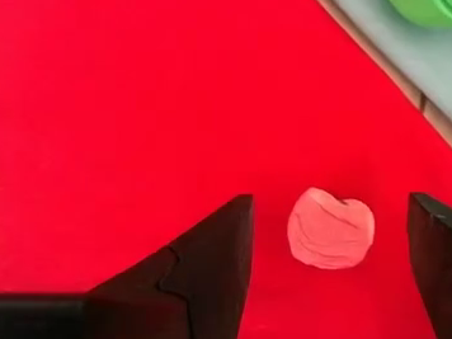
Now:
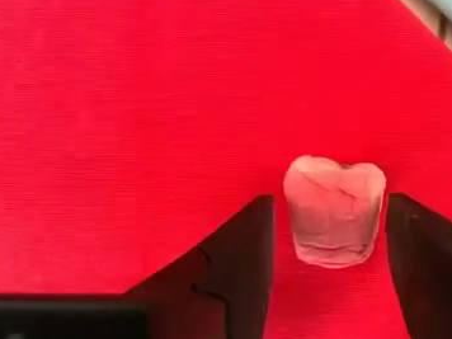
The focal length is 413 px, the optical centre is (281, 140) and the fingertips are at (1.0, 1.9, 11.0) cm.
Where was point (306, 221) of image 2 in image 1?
[312, 234]
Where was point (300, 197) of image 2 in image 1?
[306, 220]
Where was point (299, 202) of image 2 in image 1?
[306, 220]
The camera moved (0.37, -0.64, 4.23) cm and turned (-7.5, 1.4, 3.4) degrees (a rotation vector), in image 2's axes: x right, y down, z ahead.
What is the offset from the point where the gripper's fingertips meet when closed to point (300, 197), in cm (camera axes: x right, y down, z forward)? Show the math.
Same point in image 1: (306, 220)
Lens distortion: small
Corrected for the turn = (306, 220) rotated by (7.5, -1.4, -3.4) degrees = (299, 164)
Parallax in y = 164 - 197 = -33 px
Pixels from centre = 164 - 140 = 24 px
Depth = (focal length · move down - pixels from centre · move ahead) / parallax = (413 · (-0.64) - 24 · 4.23) / (-33) = (-264.32 - 101.52) / (-33) = -365.84 / (-33) = 11.1 cm
Right of the camera = (x - centre x) · depth / focal length = (300 - 281) · 11.1 / 413 = 0.5 cm
Down from the camera = (y - centre y) · depth / focal length = (197 - 140) · 11.1 / 413 = 1.5 cm
Offset = (right, down, depth) - fingertips = (0.5, 1.5, 11.1) - (1.0, 1.9, 11.0) = (-0.5, -0.4, 0.1) cm
If I closed now, would that point be between the fingertips? yes
